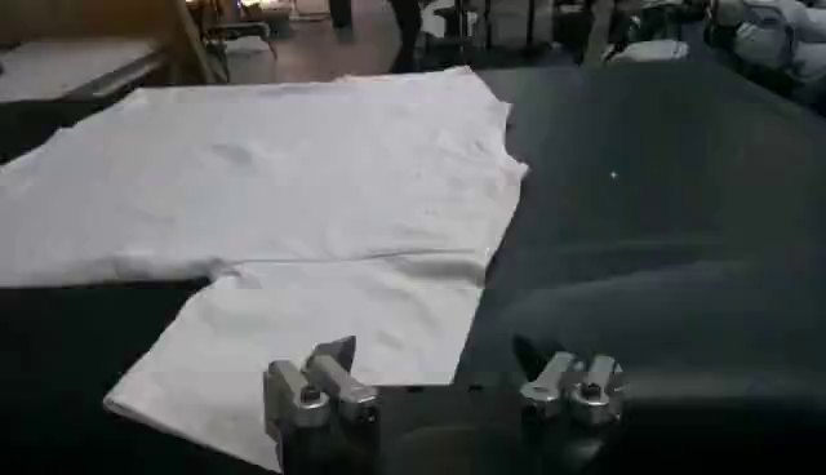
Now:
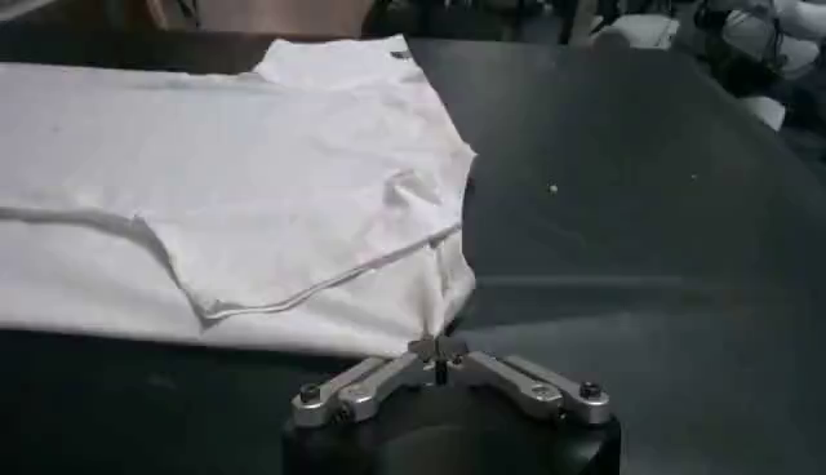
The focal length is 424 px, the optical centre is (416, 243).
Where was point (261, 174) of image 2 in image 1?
[375, 182]
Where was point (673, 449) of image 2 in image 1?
[805, 371]
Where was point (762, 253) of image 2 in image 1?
out of view
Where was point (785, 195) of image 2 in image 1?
out of view
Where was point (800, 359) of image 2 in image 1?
out of view
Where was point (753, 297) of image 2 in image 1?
out of view
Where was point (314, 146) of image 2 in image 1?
[414, 158]
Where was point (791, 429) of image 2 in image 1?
out of view
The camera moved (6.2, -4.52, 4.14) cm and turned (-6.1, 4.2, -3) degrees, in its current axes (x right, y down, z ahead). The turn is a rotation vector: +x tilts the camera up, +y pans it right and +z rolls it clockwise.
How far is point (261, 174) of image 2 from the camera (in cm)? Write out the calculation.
In image 1: (375, 182)
Lens distortion: small
Without the rotation = (375, 182) rotated by (6.1, -4.2, 3) degrees = (347, 131)
Shift in x = 347 - 261 = 86 px
Pixels from centre = 347 - 416 = -69 px
Depth = (focal length · move right - pixels from centre · move ahead) / shift = (424 · 6.2 - (-69) · 4.14) / 86 = (2628.8 - (-285.66)) / 86 = 2914.46 / 86 = 33.9 cm
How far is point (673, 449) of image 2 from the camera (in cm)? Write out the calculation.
In image 1: (805, 371)
Lens distortion: small
Without the rotation = (805, 371) rotated by (6.1, -4.2, 3) degrees = (737, 335)
Shift in y = 335 - 449 = -114 px
Pixels from centre = 335 - 243 = 92 px
Depth = (focal length · move down - pixels from centre · move ahead) / shift = (424 · (-4.52) - 92 · 4.14) / (-114) = (-1916.48 - 380.88) / (-114) = -2297.36 / (-114) = 20.2 cm
